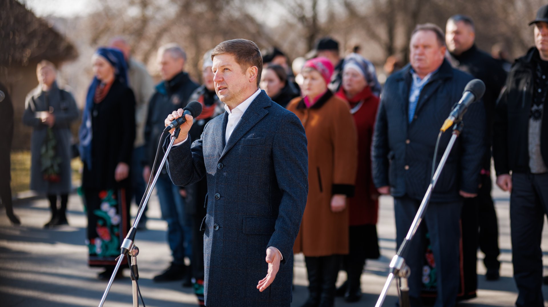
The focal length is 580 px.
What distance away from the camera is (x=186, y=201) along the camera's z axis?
17.6 ft

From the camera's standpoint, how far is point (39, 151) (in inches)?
326

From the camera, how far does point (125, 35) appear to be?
23562 millimetres

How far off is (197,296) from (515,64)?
3.31 metres

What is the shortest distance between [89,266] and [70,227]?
2.72 m

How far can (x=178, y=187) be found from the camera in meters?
5.85

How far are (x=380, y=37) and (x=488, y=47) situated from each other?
16.2 ft

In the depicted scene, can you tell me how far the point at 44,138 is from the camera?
329 inches

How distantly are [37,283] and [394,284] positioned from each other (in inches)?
144

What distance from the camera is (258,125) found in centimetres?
300

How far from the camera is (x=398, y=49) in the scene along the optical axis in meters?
27.0

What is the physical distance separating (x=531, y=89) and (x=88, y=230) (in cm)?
451

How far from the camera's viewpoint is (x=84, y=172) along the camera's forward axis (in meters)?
6.16

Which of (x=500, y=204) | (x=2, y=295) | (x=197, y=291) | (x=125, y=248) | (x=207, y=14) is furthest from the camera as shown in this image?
(x=207, y=14)

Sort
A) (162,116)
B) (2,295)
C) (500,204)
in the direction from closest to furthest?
(2,295)
(162,116)
(500,204)

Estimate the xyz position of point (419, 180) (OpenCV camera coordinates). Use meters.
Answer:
(1.15, 0.21, 4.57)

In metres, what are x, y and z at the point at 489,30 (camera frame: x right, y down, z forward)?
(9.57, -5.45, 25.67)

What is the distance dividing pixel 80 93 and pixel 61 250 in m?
27.6

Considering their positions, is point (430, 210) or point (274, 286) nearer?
point (274, 286)

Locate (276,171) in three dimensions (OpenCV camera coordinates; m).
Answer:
(0.01, 0.09, 2.94)

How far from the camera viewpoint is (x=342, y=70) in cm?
610

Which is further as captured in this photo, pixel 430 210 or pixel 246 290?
pixel 430 210

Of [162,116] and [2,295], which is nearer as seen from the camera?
[2,295]
